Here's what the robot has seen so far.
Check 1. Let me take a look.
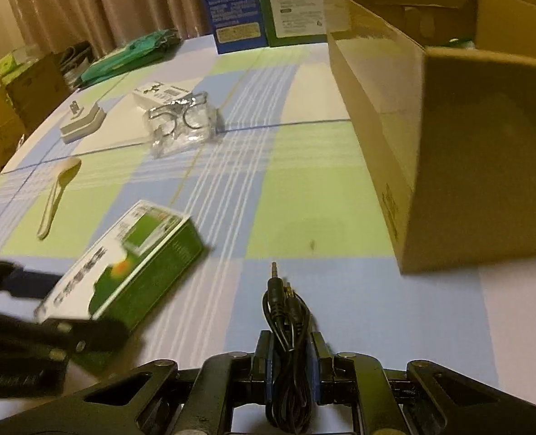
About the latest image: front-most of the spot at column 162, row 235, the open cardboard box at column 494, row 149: the open cardboard box at column 494, row 149
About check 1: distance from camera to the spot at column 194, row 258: 21.6 cm
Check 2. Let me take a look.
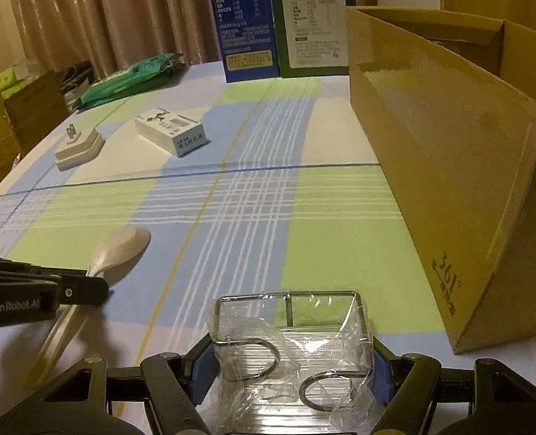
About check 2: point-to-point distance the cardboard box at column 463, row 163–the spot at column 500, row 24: 33.4 cm
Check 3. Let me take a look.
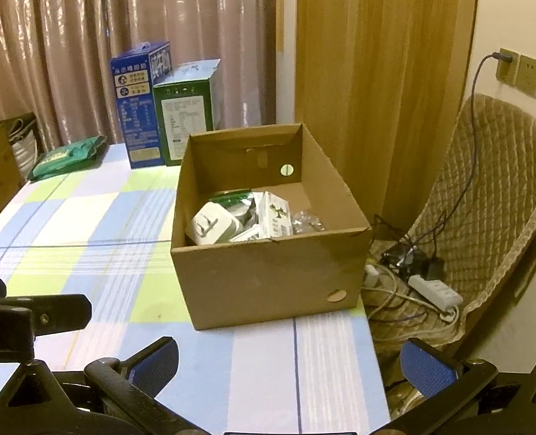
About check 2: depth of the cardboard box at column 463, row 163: 12.0 cm
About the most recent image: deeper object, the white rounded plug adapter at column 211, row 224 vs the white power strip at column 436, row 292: the white power strip
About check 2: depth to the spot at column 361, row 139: 31.6 cm
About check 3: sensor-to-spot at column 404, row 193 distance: 100.4 cm
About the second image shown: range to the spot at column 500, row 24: 28.7 cm
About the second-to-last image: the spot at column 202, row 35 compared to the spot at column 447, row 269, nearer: the spot at column 447, row 269
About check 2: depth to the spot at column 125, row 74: 55.5 cm
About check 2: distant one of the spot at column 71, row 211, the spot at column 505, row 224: the spot at column 71, row 211
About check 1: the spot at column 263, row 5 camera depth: 45.9 cm
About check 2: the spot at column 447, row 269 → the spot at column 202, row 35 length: 139.9 cm
